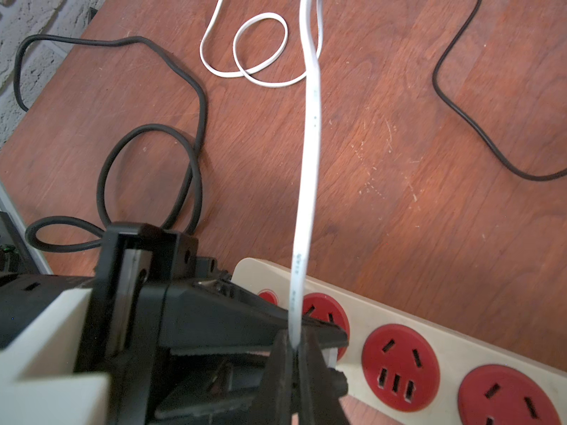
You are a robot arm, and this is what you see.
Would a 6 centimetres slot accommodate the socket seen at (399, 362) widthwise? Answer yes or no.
Yes
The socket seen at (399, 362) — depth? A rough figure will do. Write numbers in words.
Twelve centimetres
